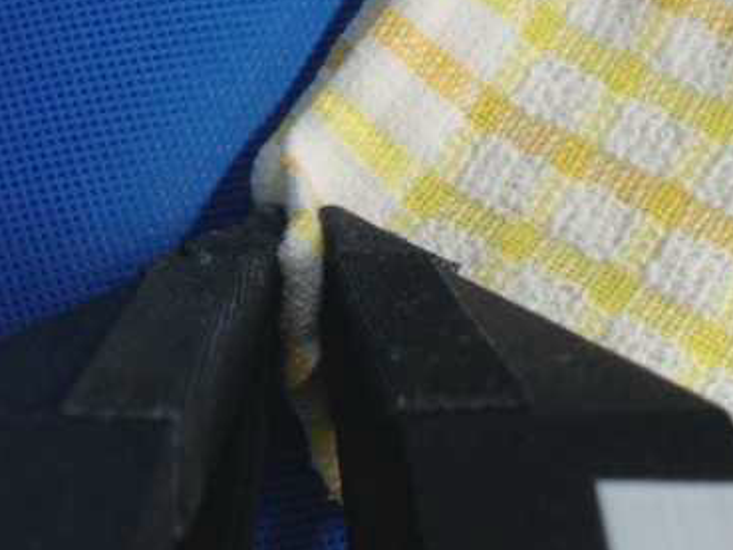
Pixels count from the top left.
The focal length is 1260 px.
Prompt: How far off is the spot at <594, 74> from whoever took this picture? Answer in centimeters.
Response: Maybe 17.9 centimeters.

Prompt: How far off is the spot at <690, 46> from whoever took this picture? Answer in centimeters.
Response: Maybe 18.0 centimeters.

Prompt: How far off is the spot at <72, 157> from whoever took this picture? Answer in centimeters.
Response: Maybe 15.7 centimeters.

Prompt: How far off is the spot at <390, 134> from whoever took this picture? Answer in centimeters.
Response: Maybe 17.3 centimeters.

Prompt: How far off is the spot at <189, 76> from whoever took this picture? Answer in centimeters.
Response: Maybe 16.1 centimeters.

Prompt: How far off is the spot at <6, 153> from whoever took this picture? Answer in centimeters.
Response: Maybe 15.7 centimeters.

